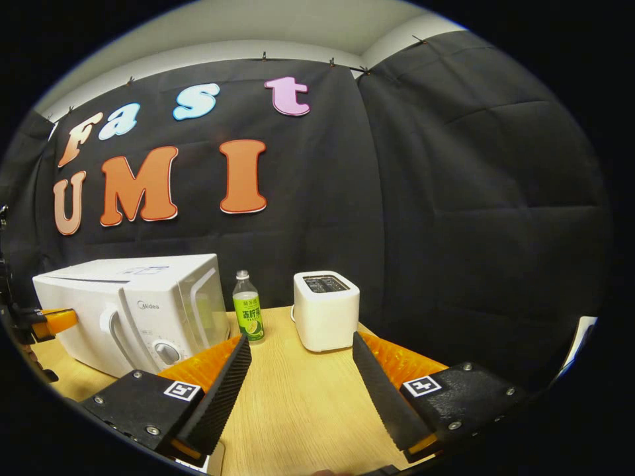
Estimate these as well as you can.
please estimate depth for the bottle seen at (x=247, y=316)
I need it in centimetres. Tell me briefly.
About 42.5 centimeters.

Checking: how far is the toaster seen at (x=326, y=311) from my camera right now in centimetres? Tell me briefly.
Maybe 38.1 centimeters.

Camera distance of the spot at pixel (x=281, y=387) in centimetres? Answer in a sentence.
Its depth is about 27.3 centimeters.

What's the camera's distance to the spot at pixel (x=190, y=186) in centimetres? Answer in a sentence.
It's about 60.3 centimeters away.

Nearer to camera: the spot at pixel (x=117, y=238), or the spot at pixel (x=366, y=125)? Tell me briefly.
Should be the spot at pixel (x=117, y=238).

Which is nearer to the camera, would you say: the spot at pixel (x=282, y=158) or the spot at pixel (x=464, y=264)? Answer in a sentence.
The spot at pixel (x=464, y=264) is in front.

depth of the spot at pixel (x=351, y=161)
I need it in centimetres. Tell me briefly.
Somewhere near 79.6 centimeters.

